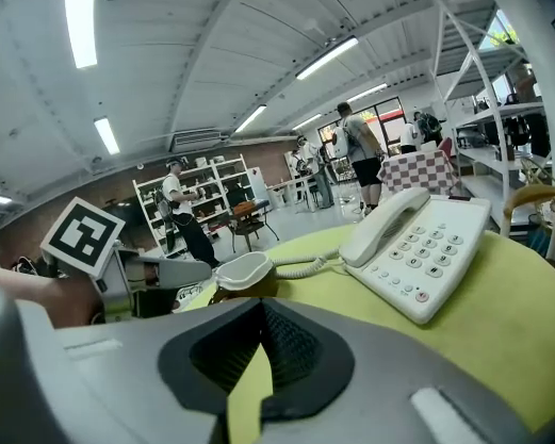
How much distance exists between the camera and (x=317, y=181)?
10.437ft

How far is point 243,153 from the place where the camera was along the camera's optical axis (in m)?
4.713

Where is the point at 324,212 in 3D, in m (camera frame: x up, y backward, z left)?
(0.184, -3.081, -0.909)

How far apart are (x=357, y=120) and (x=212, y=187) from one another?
3584 millimetres

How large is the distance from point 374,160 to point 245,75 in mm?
2466

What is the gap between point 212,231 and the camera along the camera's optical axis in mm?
3598

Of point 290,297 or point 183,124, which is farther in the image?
point 183,124

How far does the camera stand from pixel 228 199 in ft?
13.230

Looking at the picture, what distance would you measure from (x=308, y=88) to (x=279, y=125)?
66.64 inches

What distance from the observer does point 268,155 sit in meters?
5.052

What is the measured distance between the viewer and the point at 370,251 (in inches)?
8.64

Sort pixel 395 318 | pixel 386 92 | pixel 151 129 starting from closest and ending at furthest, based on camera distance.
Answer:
pixel 395 318, pixel 151 129, pixel 386 92

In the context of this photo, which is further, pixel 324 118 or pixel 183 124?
pixel 324 118

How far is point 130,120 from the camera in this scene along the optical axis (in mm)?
1867

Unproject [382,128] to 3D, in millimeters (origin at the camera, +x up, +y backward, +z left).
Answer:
(2893, -4199, -3358)

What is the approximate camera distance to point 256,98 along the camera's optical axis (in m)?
3.031

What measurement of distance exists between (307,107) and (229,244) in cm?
420.6

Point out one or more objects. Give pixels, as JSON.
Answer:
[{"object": "cup", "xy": [244, 273]}]
